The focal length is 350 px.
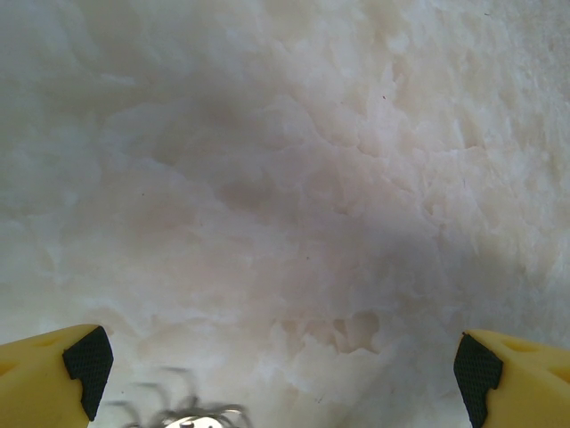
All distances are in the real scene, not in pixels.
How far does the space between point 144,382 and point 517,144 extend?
375mm

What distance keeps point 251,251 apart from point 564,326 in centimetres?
39.1

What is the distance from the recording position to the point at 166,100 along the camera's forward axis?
0.165 m

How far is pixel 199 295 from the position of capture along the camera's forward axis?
0.169 metres

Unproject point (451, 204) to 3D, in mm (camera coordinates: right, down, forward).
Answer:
(137, -10, 278)

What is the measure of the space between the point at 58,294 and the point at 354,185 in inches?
6.65

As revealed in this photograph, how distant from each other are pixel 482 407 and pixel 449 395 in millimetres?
223

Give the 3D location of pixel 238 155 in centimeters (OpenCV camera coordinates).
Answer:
(-2.1, -3.2, 18.3)

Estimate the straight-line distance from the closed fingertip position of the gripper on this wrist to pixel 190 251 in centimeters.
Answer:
8.7

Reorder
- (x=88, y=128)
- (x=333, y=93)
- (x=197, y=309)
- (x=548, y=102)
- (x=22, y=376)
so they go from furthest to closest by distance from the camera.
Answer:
(x=548, y=102) → (x=333, y=93) → (x=197, y=309) → (x=88, y=128) → (x=22, y=376)

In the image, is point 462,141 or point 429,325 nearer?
point 429,325

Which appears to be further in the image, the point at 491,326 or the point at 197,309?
the point at 491,326

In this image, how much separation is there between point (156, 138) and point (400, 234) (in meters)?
0.172

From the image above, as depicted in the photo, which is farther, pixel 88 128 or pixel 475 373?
pixel 88 128

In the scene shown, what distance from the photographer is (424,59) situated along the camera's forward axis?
0.268 meters

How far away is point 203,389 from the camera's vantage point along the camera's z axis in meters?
0.168

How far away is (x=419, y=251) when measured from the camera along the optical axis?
0.255 metres

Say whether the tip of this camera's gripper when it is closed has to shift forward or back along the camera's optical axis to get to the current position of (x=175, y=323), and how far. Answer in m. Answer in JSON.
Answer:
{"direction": "forward", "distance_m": 0.069}

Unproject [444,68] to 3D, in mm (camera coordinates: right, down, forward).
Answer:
(135, -120, 282)

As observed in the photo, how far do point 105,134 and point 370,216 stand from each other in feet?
0.528

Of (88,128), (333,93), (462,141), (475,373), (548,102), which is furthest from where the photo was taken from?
(548,102)

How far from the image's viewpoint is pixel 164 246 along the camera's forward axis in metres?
0.161

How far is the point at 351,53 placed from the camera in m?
0.228

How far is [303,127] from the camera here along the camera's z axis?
20.5 centimetres

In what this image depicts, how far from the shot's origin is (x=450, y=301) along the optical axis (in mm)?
273

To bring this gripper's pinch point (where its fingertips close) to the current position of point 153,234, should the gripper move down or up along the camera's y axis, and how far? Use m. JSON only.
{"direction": "up", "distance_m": 0.026}

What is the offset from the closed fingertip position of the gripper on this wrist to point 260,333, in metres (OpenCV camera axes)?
(-0.011, 0.028, 0.091)
